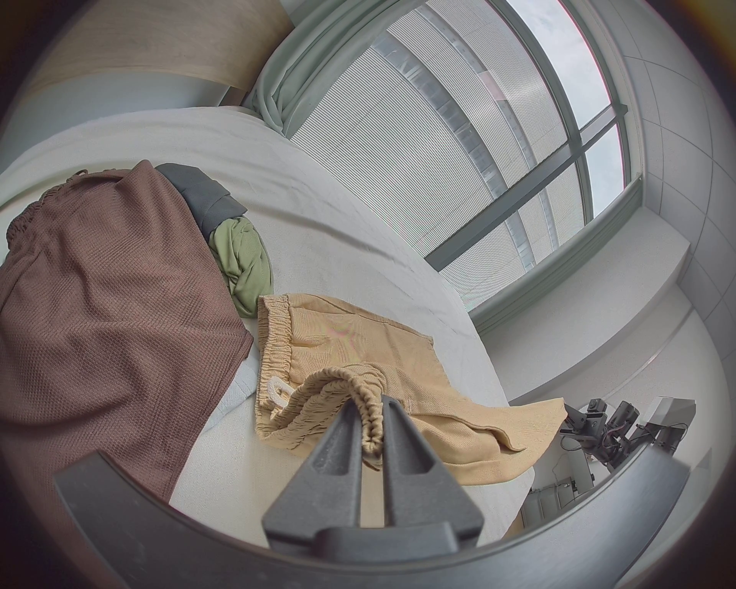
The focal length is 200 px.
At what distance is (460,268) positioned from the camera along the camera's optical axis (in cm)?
153.7

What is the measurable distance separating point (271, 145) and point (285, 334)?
29.71 inches

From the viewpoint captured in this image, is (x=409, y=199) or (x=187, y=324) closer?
(x=187, y=324)

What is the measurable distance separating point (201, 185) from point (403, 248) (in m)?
0.968

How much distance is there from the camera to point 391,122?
85.9 centimetres

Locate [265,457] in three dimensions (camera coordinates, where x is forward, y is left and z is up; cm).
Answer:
(14.1, 9.6, -15.3)

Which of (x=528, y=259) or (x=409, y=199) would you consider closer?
(x=409, y=199)

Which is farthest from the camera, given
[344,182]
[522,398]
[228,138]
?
[522,398]

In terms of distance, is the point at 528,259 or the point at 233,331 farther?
the point at 528,259

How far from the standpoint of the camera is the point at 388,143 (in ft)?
3.085

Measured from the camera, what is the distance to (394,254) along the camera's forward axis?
0.812 meters

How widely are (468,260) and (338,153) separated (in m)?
1.228

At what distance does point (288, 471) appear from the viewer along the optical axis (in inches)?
5.71

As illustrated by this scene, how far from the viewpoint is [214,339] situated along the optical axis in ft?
0.468

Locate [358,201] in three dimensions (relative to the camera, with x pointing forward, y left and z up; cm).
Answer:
(99.3, 4.7, 49.7)

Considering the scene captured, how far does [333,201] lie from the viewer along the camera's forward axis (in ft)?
2.201

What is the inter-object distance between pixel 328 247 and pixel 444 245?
4.110 feet

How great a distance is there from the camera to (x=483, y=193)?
119.5cm

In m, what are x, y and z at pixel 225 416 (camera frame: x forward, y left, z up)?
(0.140, 0.130, -0.112)

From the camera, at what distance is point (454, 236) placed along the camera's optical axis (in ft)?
4.680

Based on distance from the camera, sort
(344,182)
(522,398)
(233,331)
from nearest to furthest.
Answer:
(233,331) → (344,182) → (522,398)

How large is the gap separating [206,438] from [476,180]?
1.611 m

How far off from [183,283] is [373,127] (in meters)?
1.170
